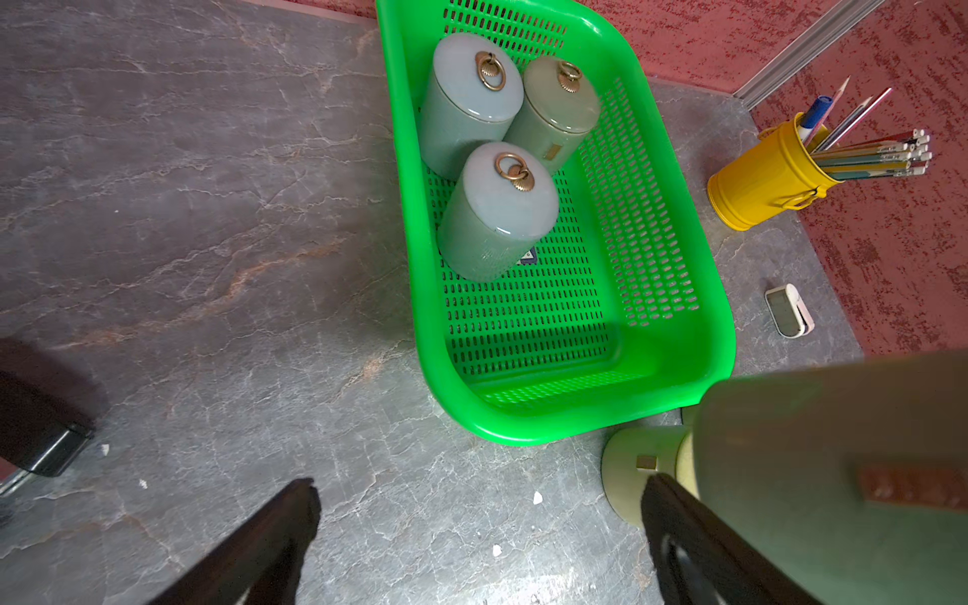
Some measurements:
Question: The green basket located at (x=593, y=341), left of the hand or right of it?
Answer: right

Question: How far off is the tea canister located at (x=475, y=91) from the hand's fingertips?
Answer: 10.4 in

Question: What's the along-axis gap between the gripper tips and the green basket located at (x=593, y=341)?
Answer: 9.0 in

